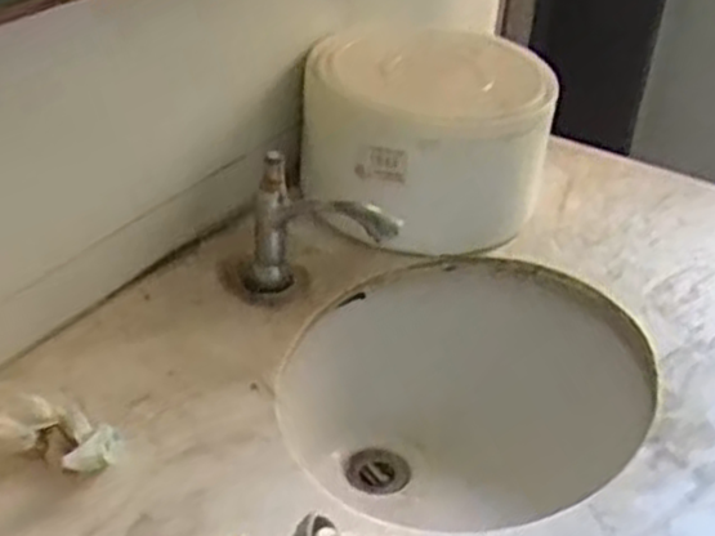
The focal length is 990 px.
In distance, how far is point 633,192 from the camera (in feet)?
3.806

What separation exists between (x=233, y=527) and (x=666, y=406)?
385mm

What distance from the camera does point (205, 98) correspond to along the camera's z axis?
1.035 meters

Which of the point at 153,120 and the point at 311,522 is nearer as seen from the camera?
the point at 311,522

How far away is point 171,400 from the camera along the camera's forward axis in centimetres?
81.2

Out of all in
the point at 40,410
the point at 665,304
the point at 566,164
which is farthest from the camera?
the point at 566,164

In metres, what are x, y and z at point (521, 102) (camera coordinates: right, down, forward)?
(0.165, -0.167, 1.002)

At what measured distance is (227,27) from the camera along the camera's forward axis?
3.378 ft

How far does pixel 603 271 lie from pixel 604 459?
19.4 centimetres

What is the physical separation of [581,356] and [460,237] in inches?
6.87

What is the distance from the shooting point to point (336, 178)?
0.996 m

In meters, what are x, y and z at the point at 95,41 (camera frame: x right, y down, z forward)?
(-0.264, -0.228, 1.003)

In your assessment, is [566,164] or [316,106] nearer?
[316,106]

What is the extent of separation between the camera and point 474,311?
1.006 metres

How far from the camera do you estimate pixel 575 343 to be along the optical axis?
97.0cm

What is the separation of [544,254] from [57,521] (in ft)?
1.836

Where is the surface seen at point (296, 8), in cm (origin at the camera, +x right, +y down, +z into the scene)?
(-6.6, -28.3, 108.1)

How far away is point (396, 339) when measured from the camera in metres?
1.008

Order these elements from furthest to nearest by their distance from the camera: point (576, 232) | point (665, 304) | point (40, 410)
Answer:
1. point (576, 232)
2. point (665, 304)
3. point (40, 410)

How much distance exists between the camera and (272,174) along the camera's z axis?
890mm

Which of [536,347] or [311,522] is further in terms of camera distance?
[536,347]

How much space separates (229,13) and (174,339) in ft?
1.200

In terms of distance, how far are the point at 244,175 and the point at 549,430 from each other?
0.408 metres
